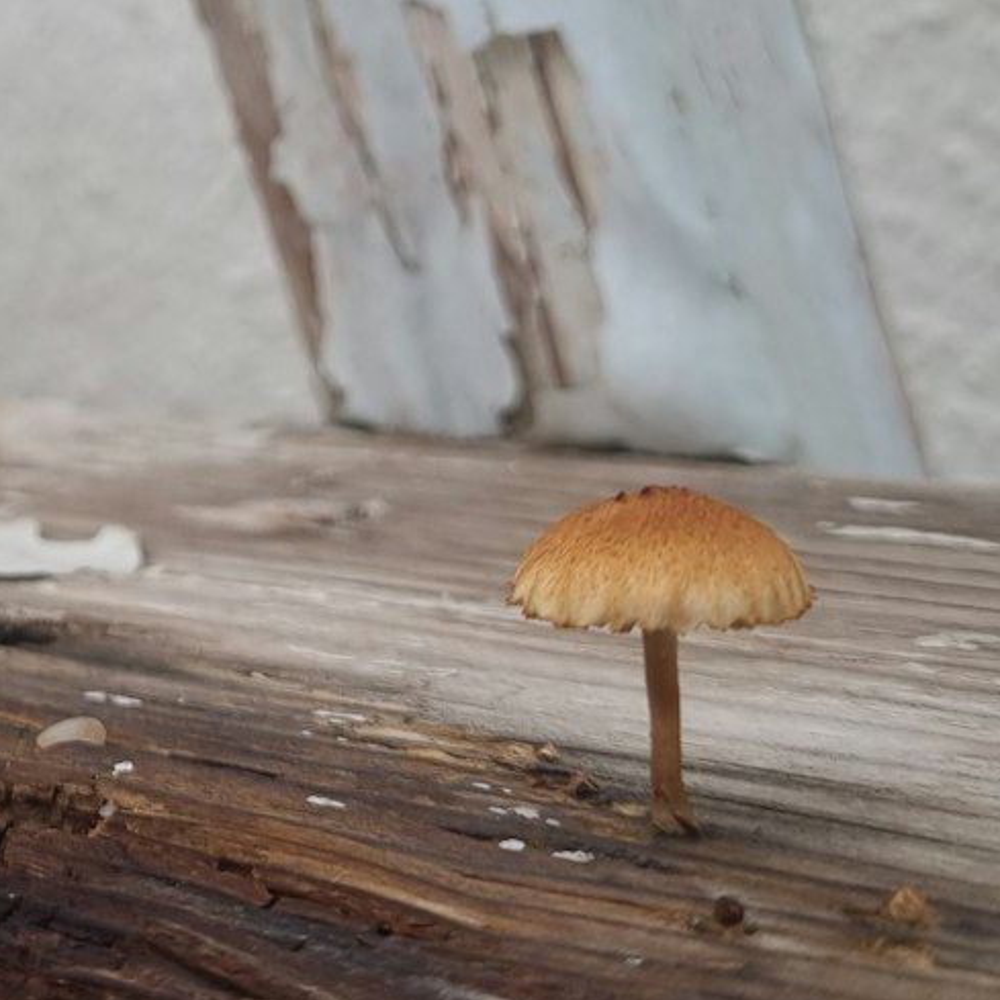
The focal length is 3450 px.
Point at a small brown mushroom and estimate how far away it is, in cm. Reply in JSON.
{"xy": [661, 598], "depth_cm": 21.9}
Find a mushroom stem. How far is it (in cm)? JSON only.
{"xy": [665, 731], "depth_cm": 22.6}
